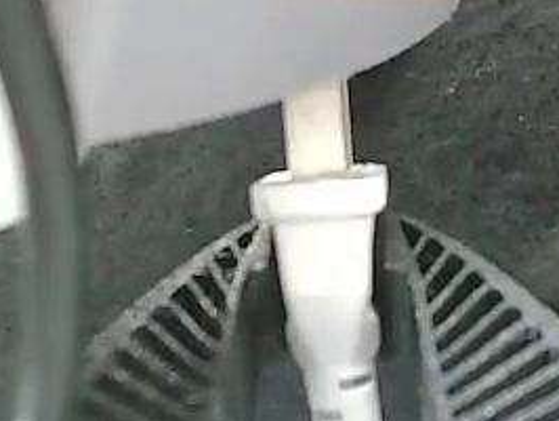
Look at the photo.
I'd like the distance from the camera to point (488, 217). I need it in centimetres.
Maybe 17.5 cm.
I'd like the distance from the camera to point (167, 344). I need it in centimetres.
Maybe 10.7 cm.
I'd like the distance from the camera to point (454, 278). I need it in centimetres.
Maybe 11.7 cm.
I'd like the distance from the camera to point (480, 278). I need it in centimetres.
Maybe 11.6 cm.
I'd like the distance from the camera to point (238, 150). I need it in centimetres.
Maybe 19.0 cm.
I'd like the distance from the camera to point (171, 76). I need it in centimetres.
Maybe 8.4 cm.
